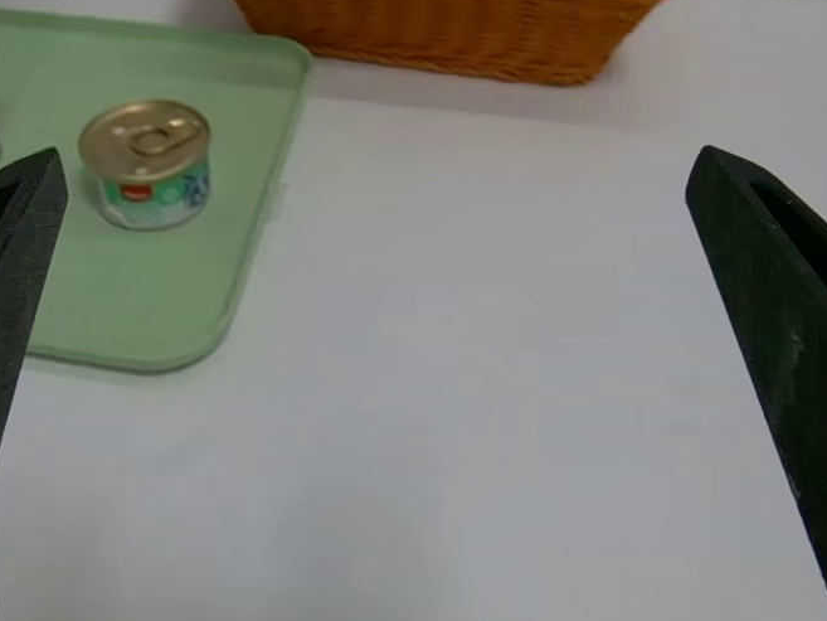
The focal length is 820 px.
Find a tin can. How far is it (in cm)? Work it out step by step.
Location: (142, 142)
Endpoints: (86, 164), (208, 164)
Size in pixels = 208 - 86 = 122 px
True size: about 5.8 cm
Distance = focal length * true size / size in pixels = 820 * 5.8 / 122 = 39.0 cm
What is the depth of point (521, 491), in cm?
30.6
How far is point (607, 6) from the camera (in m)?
0.44
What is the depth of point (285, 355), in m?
0.35
